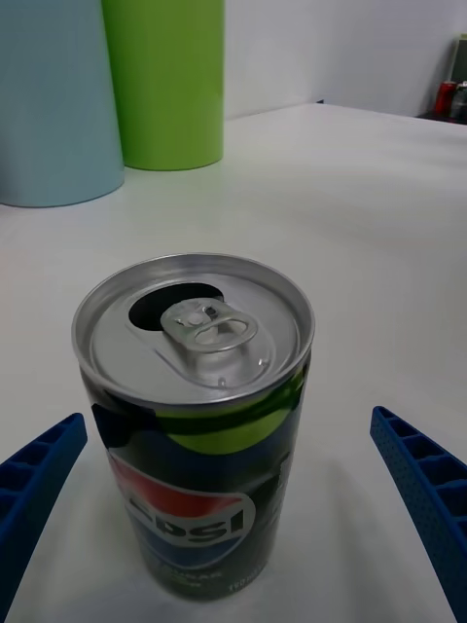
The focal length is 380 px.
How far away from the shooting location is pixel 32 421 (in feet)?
0.598

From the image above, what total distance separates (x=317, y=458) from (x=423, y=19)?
4.634 ft

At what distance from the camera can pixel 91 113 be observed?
370 mm

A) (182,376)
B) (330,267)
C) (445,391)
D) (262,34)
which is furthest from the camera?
(262,34)

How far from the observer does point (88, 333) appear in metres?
0.085

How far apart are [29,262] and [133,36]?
10.74 inches

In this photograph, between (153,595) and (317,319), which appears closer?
(153,595)

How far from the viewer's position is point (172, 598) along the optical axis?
0.127m

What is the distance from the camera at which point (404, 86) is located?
46.85 inches

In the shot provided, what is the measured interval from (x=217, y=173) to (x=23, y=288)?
0.289 metres

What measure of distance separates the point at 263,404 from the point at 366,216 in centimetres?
34.8

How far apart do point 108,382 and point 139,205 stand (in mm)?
356

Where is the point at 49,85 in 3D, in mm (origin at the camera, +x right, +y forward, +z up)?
(-161, 333, 201)

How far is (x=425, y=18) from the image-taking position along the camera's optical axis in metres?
1.105

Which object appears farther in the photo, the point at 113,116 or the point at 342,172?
the point at 342,172

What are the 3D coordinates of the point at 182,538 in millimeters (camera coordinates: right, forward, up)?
(-13, 97, -58)

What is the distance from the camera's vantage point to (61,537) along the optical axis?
142mm

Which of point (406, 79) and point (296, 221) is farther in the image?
point (406, 79)

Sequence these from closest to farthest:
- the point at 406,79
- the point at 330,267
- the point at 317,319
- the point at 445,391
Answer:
1. the point at 445,391
2. the point at 317,319
3. the point at 330,267
4. the point at 406,79

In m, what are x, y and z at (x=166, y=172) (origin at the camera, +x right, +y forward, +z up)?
(-0.082, 0.480, 0.177)

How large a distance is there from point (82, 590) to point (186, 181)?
41.5cm

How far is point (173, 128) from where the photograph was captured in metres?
0.455

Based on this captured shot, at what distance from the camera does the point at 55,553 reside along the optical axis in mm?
138
